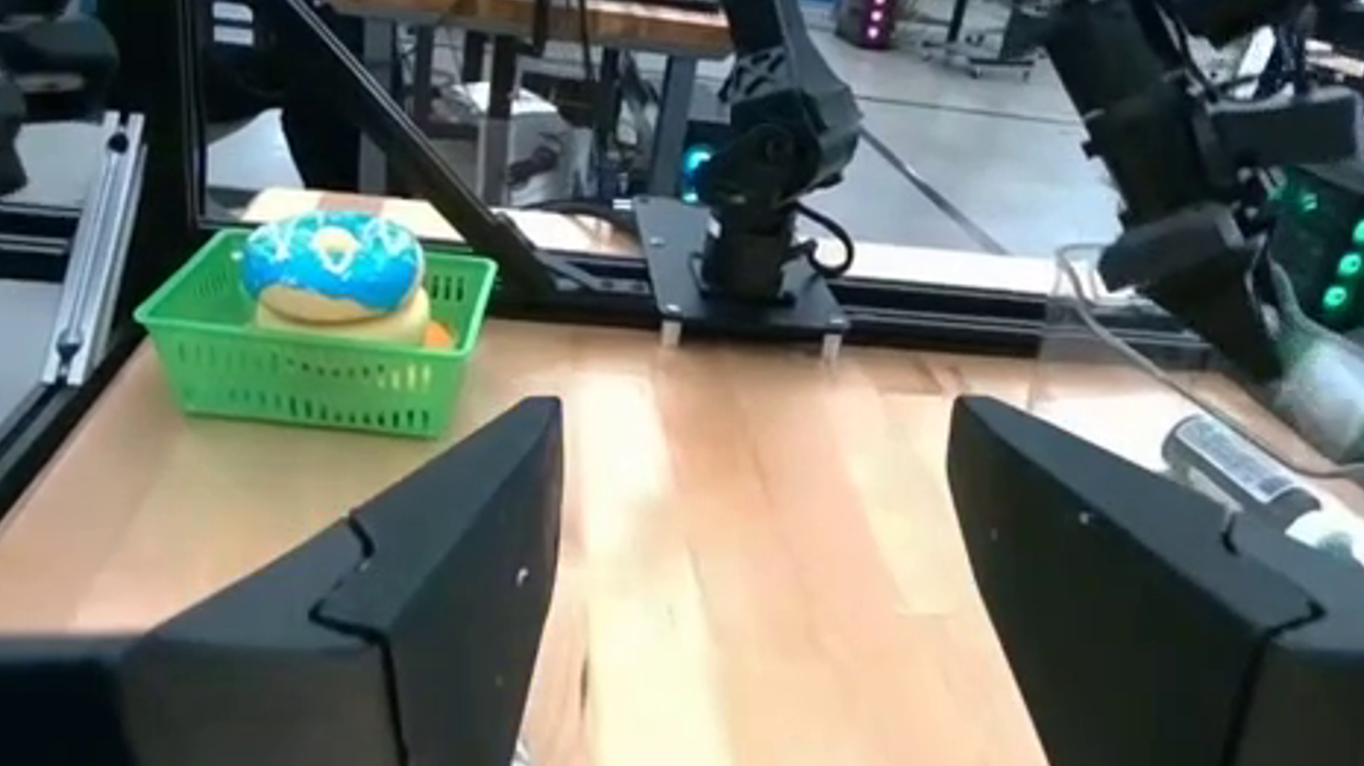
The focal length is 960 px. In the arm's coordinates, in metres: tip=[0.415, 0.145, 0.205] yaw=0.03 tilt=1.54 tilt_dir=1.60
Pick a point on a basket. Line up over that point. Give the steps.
Basket: pixel (262, 374)
Where the gripper would land: below the picture
Error right in the picture ≈ -0.179 m
Error up in the picture ≈ 0.290 m
Picture right, in the arm's axes = (cos(yaw), sin(yaw)) = (cos(0.03), sin(0.03)) = (1.000, 0.030)
Picture up, in the arm's axes = (-sin(yaw), cos(yaw)) = (-0.030, 1.000)
Move = error right · picture right + error up · picture up = -0.179 · (1.000, 0.030) + 0.290 · (-0.030, 1.000) = (-0.188, 0.285) m
Target = tip + move = (0.415, 0.145) + (-0.188, 0.285) = (0.227, 0.430) m
Length of the move = √((-0.188)² + 0.285²) = 0.341 m
Already lined up (within 0.02 m)? 0.341 ≥ 0.02, so no
